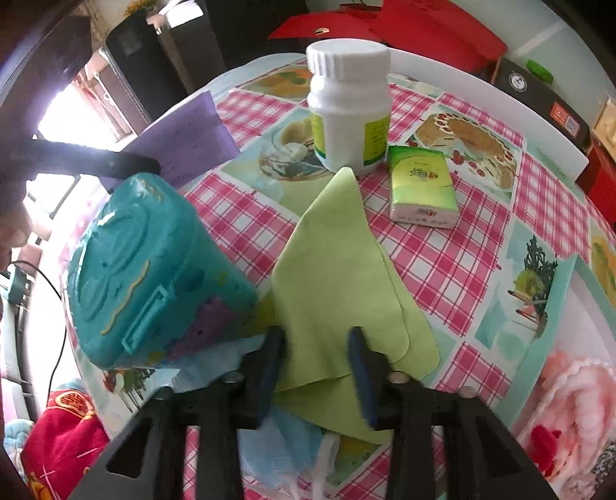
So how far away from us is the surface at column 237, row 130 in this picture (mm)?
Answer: approx. 220 millimetres
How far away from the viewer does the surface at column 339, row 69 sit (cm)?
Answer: approx. 9.4 centimetres
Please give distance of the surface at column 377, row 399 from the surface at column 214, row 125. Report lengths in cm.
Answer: approx. 20.4 centimetres
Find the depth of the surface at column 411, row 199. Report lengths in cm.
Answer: approx. 13.5 centimetres
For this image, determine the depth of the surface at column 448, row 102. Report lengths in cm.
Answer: approx. 20.7 centimetres
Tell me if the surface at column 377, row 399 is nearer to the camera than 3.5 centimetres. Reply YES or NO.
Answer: NO
